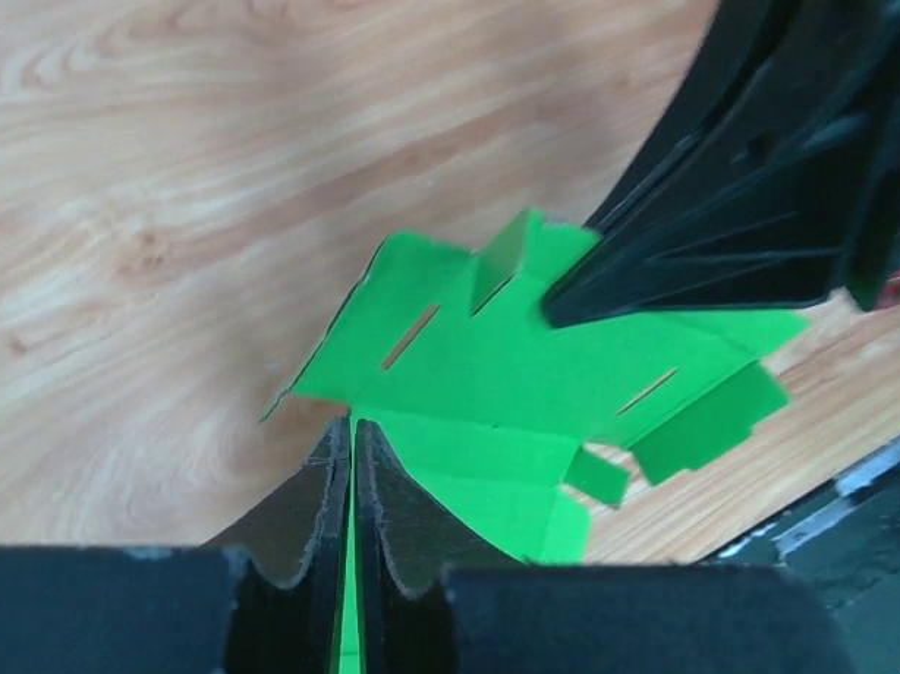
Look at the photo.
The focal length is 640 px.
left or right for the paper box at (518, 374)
Easy: right.
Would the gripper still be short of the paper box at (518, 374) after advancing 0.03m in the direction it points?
Yes.
